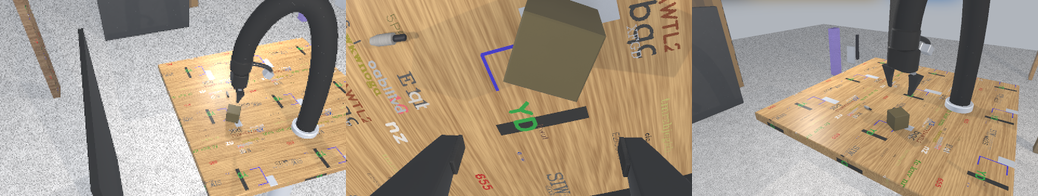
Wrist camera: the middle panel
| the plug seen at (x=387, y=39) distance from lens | 221 mm |
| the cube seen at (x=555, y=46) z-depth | 168 mm |
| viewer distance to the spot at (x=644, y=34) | 205 mm |
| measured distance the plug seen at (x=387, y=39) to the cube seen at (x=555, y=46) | 132 mm |
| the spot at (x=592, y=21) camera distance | 175 mm |
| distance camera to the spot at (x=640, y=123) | 251 mm |
